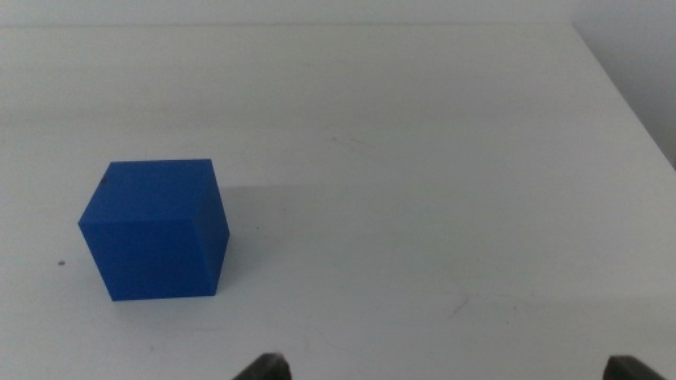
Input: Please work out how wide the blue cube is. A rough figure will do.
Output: about 7 centimetres
